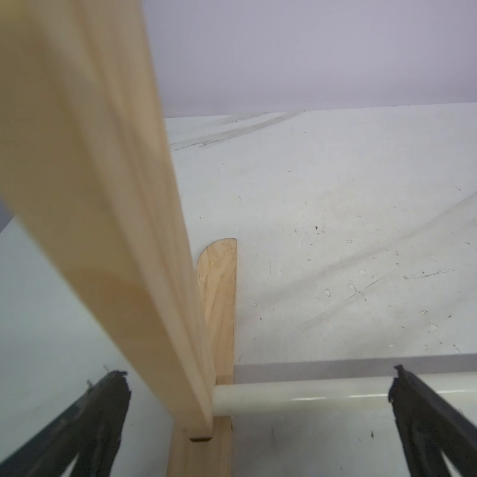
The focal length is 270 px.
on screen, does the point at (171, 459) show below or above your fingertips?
below
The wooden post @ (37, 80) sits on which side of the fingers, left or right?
left
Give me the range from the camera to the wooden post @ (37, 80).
2.9 centimeters
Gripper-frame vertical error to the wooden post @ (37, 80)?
8.9 centimeters up
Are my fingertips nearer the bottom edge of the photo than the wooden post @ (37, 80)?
yes
